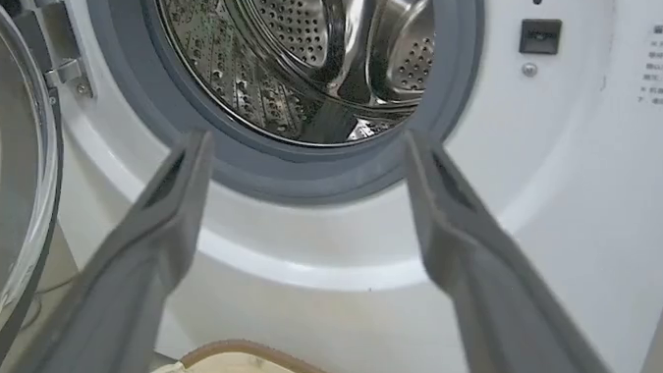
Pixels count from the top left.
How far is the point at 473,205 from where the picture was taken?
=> approx. 3.6 in
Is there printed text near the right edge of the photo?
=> Yes, there is.
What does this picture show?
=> A two-fingered gripper is held in front of a white front-loading washing machine with its door open.
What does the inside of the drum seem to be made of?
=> Shiny metal
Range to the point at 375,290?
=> approx. 17.7 in
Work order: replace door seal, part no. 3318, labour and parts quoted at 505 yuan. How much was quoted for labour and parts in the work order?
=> The quote was 505 yuan.
